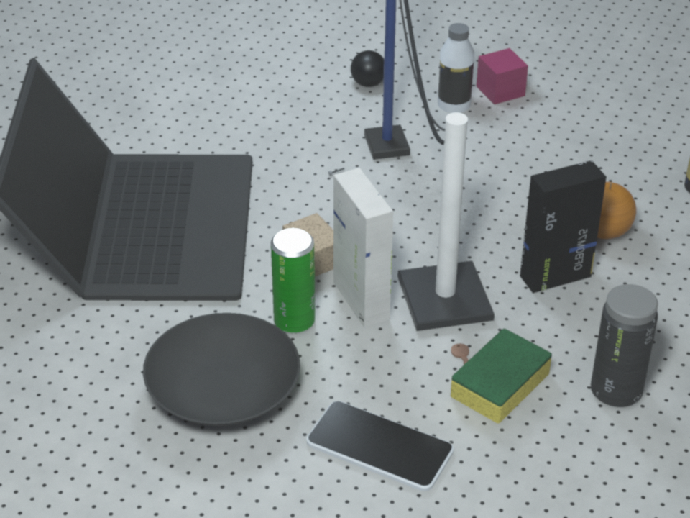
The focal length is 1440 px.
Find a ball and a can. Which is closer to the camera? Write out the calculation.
Ball: at (367, 68), depth ≈ 219.8 cm
Can: at (293, 280), depth ≈ 175.3 cm
Compare the depths: 175.3 < 219.8
Closer: can
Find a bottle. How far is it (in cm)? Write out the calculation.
Location: (456, 70)
Endpoints: (439, 67), (473, 69)
Size in the image = √((473 - 439)² + (69 - 67)²) = 34 px
Real size ≈ 5.0 cm
Depth = focal length · real size / size in the image = 1440 · 5.0 / 34 = 211.8 cm
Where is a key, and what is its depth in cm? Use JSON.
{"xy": [461, 352], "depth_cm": 178.6}
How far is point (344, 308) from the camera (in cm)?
185.2
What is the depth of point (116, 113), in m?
2.182
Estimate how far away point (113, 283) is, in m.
1.868
